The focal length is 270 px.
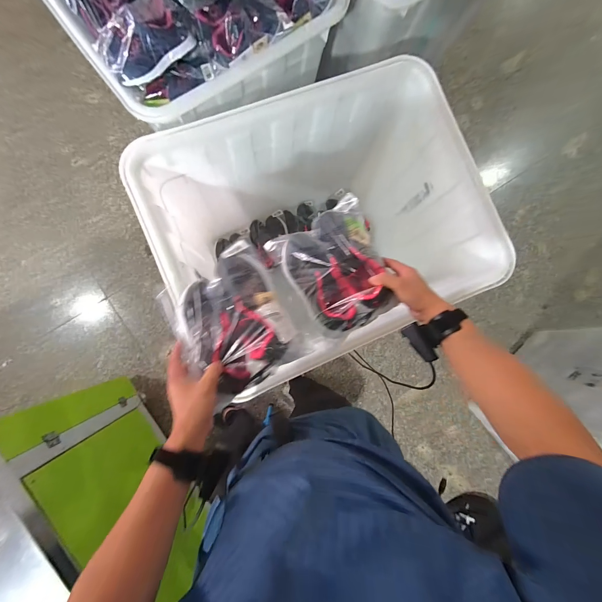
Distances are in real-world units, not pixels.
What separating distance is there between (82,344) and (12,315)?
0.339m

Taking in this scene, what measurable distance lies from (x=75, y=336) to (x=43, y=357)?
0.559 ft

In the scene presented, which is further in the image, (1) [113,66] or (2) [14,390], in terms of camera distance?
(2) [14,390]

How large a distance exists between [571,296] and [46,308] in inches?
105.25

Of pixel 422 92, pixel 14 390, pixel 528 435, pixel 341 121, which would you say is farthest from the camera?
pixel 14 390

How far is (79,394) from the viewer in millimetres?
970

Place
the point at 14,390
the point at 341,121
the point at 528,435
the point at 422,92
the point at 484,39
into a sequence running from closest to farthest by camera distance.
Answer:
the point at 528,435
the point at 422,92
the point at 341,121
the point at 14,390
the point at 484,39

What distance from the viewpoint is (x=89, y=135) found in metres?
1.369

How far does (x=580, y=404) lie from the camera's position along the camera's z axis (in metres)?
1.055

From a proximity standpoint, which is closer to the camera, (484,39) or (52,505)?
(52,505)

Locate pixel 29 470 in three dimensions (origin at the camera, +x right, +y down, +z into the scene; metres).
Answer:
(-0.659, 0.412, 0.657)

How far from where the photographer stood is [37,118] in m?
1.363

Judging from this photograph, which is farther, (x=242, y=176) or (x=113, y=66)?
(x=242, y=176)

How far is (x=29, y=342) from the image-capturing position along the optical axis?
1.254m

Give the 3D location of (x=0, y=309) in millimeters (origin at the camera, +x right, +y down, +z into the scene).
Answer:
(-1381, 39, 1249)

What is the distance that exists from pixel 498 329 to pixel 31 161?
101.53 inches

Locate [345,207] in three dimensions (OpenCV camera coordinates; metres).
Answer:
(0.096, -0.203, 0.588)

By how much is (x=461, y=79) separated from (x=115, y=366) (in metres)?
2.439

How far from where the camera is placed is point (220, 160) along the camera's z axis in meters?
0.866

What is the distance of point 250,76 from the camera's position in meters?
0.831

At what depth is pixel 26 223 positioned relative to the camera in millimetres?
1313

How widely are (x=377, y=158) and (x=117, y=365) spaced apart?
4.888 feet

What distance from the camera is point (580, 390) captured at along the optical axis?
1.062 meters
